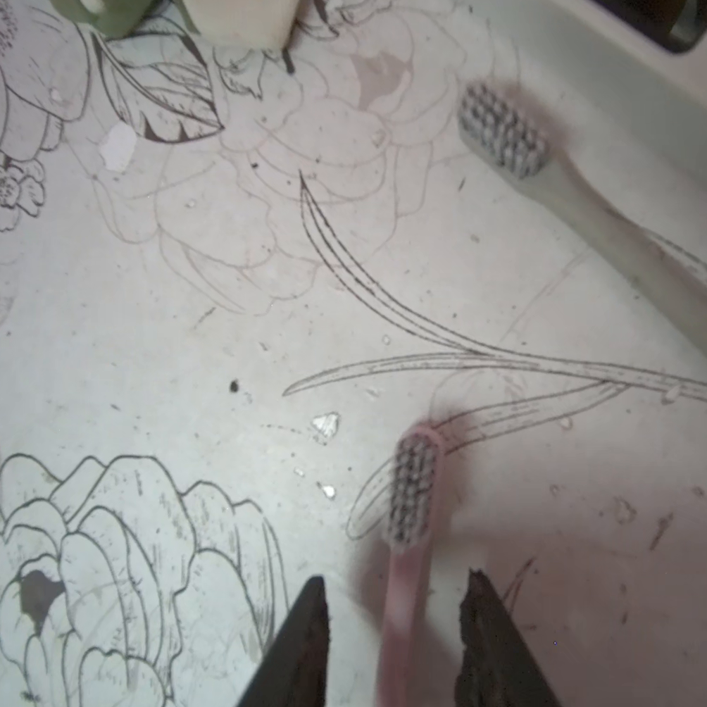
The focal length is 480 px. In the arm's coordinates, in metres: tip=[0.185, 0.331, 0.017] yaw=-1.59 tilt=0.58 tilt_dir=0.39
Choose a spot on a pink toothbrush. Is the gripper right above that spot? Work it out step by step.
Pink toothbrush: pixel (404, 593)
Spot straight below the gripper: (404, 592)
Offset right in the picture ≈ 0.000 m
Offset up in the picture ≈ 0.000 m
Picture right, in the arm's axes = (cos(yaw), sin(yaw)) = (cos(-1.59), sin(-1.59)) = (-0.019, -1.000)
Picture up, in the arm's axes = (-sin(yaw), cos(yaw)) = (1.000, -0.019)
Move = offset right × picture right + offset up × picture up = 0.000 × (-0.019, -1.000) + 0.000 × (1.000, -0.019) = (0.000, 0.000) m
Target = tip + move = (0.185, 0.331) + (0.000, 0.000) = (0.185, 0.331) m
Distance to move = √(0.000² + 0.000²) = 0.000 m
Lined up (within 0.02 m)? 0.000 < 0.02, so yes
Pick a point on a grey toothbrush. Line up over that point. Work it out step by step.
Grey toothbrush: pixel (663, 284)
Spot straight below the gripper: (404, 592)
Offset right in the picture ≈ 0.051 m
Offset up in the picture ≈ 0.060 m
Picture right, in the arm's axes = (cos(yaw), sin(yaw)) = (cos(-1.59), sin(-1.59)) = (-0.019, -1.000)
Picture up, in the arm's axes = (-sin(yaw), cos(yaw)) = (1.000, -0.019)
Move = offset right × picture right + offset up × picture up = 0.051 × (-0.019, -1.000) + 0.060 × (1.000, -0.019) = (0.059, -0.052) m
Target = tip + move = (0.185, 0.331) + (0.059, -0.052) = (0.244, 0.279) m
Distance to move = √(0.059² + (-0.052)²) = 0.079 m
Already lined up (within 0.02 m)? 0.079 ≥ 0.02, so no
